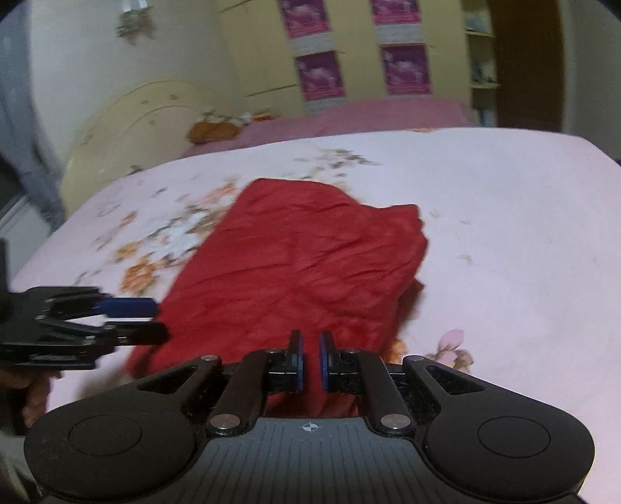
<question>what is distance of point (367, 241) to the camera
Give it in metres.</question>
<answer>About 0.223 m.</answer>
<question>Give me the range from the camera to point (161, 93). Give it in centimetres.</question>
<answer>About 151.5 cm.</answer>
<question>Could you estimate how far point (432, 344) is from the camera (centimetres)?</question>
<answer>About 26.4 cm.</answer>
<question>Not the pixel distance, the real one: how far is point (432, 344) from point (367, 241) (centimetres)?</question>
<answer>About 12.6 cm.</answer>
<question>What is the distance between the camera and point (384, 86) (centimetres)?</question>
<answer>About 203.3 cm.</answer>
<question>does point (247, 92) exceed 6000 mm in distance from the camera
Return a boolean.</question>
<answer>False</answer>
